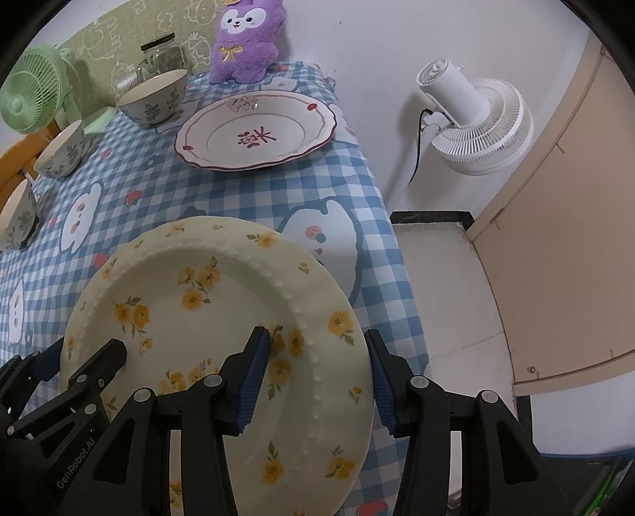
| pixel (468, 220) depth value | 110 centimeters. |
| farther from viewpoint the white fan near (476, 118) vs pixel (320, 441) | The white fan near (476, 118). |
| spatial distance pixel (281, 431) to the white fan near (476, 118) | 60 centimeters. |
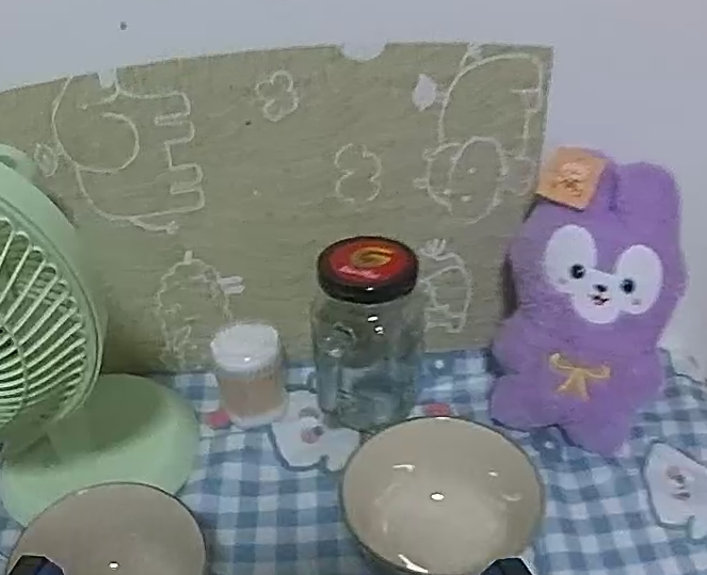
| the purple plush rabbit near (590, 315) depth value | 46 centimeters. |
| spatial distance the purple plush rabbit near (590, 315) to the green patterned mat near (307, 165) | 23 centimeters. |
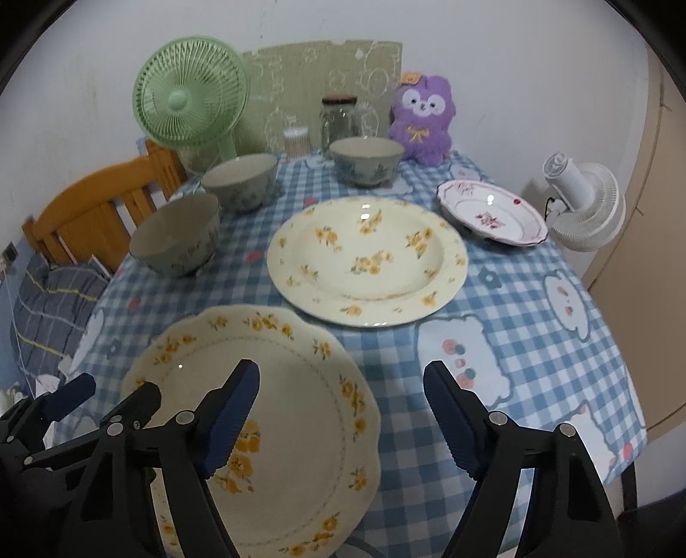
| the round yellow-flowered plate near (368, 261) depth value | 29 centimeters. |
| spatial distance the checked tablecloth near (535, 308) to pixel (413, 247) | 16 centimeters. |
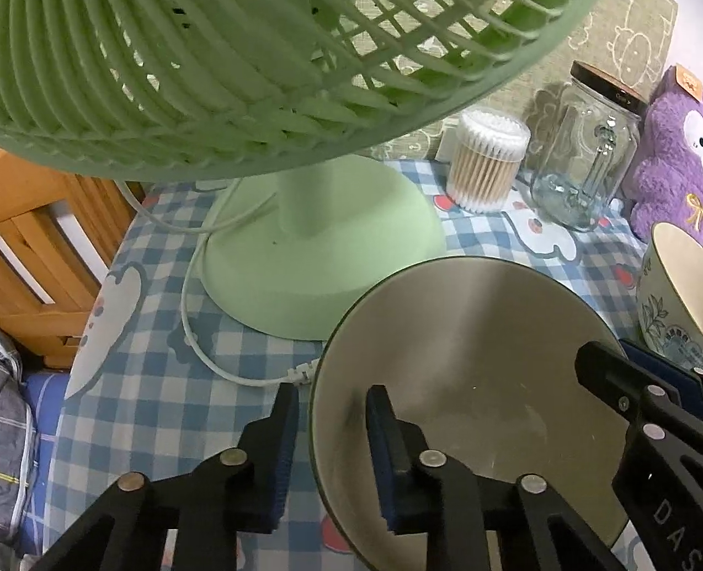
| the grey-green plate near (480, 350) depth value | 15 centimeters. |
| spatial distance pixel (261, 230) to the grey-green plate near (480, 350) | 14 centimeters. |
